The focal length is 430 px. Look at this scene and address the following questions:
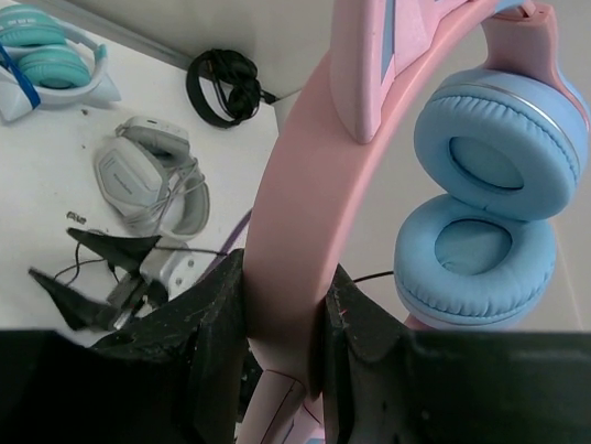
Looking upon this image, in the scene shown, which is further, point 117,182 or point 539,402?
point 117,182

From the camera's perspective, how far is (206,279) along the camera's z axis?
0.12 m

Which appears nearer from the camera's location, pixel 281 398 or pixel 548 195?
pixel 281 398

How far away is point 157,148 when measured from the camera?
2.181 ft

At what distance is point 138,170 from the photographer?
2.015 ft

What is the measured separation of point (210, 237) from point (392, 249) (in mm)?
391

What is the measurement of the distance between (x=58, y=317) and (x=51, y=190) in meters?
0.17

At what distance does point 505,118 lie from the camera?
17.8cm

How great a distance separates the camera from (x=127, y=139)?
62.9 cm

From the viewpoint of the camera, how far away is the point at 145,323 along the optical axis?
0.09 m

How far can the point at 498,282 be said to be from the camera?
8.34 inches

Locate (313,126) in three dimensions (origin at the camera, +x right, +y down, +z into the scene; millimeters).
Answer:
(4, -24, 108)

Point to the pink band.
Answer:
(313,163)

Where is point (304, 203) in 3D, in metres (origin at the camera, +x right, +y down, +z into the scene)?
(0.002, -0.005, 0.108)

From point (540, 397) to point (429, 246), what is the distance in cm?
20.3

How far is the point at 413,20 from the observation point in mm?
102

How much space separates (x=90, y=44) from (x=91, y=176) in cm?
19.4
